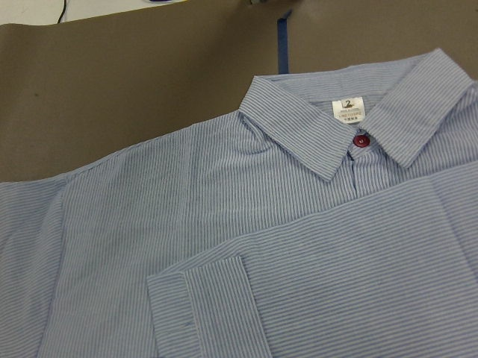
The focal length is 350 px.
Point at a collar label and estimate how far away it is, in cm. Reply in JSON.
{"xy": [349, 110], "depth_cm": 30.1}
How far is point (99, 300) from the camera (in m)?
0.267
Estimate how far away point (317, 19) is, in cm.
35.7
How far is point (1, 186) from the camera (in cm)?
30.7
